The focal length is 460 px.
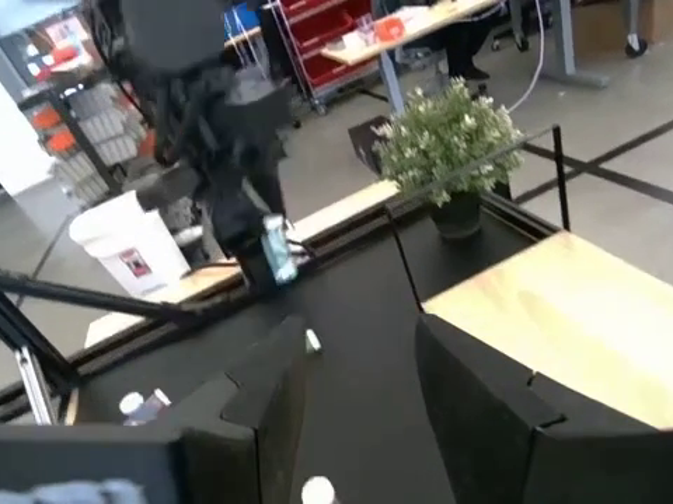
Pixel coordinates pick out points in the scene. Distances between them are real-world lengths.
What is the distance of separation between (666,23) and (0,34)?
530.7 centimetres

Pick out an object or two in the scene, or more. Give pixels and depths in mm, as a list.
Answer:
- plant (447, 140): 559 mm

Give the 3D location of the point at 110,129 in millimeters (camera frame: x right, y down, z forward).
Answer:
(-1225, -663, 2384)

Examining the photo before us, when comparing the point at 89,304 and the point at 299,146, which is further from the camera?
the point at 299,146

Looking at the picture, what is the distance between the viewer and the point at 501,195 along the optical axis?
2.431 ft

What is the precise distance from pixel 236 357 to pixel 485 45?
14.140 ft

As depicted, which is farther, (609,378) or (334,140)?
(334,140)

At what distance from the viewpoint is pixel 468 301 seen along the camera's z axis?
50.6cm

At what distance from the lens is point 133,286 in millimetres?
2440

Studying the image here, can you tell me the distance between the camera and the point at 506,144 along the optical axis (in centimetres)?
56.9

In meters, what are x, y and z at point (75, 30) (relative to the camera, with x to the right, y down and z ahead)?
(-1.701, -1.446, 2.848)

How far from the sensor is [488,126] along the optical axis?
56.0 centimetres

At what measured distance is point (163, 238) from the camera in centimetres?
241.5

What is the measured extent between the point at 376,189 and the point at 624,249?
1316 millimetres

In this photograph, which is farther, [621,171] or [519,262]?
[621,171]

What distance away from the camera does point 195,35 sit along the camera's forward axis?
318 mm

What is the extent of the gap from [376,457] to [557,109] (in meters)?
2.914

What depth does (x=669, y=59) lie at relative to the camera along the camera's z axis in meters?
2.825
